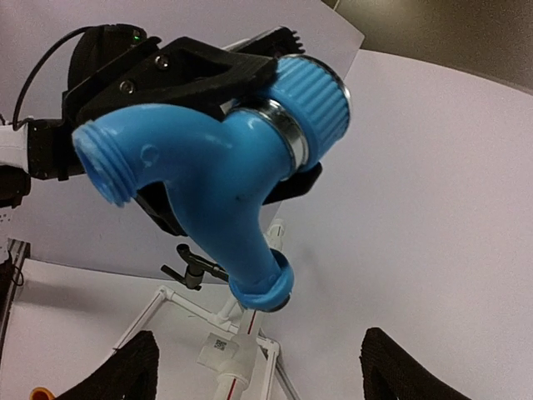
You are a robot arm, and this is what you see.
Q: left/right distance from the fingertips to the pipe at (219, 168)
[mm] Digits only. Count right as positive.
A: -13
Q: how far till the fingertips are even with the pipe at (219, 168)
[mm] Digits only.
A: 9
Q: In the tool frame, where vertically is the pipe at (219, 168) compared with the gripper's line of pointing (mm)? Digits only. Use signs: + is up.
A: +62
